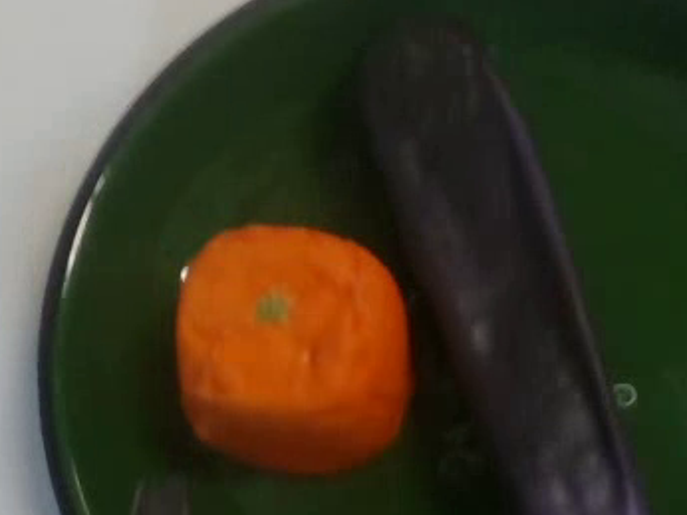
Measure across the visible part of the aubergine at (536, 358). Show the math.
Real size ≈ 3.2 cm
Endpoints: (459, 385), (594, 339)
Apparent size = √((594 − 459)² + (385 − 339)²) = 143 px
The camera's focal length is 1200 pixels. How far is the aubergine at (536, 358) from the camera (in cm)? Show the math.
Depth = focal length × real size ÷ apparent size = 1200 × 3.2 ÷ 143 = 26.9 cm
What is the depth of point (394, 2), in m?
0.326
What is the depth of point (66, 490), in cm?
29.9
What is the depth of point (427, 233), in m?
0.292
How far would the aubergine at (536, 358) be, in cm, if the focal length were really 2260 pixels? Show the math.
Depth = focal length × real size ÷ apparent size = 2260 × 3.2 ÷ 143 = 50.6 cm
